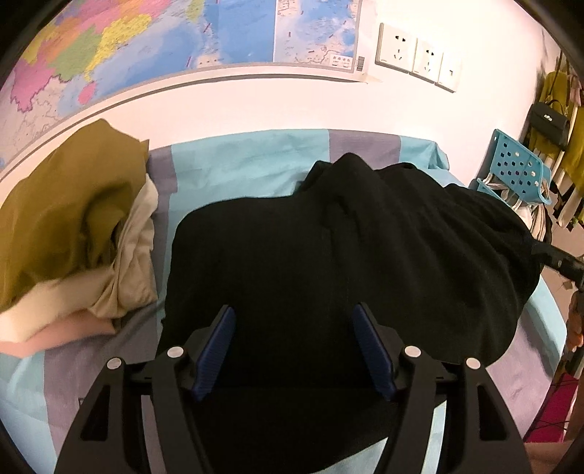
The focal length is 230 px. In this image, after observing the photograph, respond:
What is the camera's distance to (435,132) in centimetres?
40.4

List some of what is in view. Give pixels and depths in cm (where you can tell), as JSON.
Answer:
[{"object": "large black garment", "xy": [347, 248], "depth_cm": 16.0}, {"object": "big colourful map", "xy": [145, 47]}]

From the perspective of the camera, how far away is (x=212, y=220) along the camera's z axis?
174 mm

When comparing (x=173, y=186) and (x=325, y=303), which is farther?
(x=173, y=186)

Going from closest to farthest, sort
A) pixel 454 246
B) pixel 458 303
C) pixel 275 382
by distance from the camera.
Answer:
1. pixel 275 382
2. pixel 458 303
3. pixel 454 246

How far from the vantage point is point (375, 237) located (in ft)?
0.53

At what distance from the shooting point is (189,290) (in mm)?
133

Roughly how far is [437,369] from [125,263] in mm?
203

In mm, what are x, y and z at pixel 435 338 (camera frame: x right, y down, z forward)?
(87, 53, 109)

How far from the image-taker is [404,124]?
0.37 m

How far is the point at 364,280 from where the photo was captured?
5.59 inches

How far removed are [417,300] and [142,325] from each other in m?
0.21

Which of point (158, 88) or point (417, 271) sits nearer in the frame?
point (417, 271)

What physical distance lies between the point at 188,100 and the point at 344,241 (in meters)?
0.28

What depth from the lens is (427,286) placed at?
0.446 ft

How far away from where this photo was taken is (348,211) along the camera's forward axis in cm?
18.4

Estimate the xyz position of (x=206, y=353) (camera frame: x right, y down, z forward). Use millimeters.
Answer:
(-33, 39, 74)

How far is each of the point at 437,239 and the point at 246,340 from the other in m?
0.17
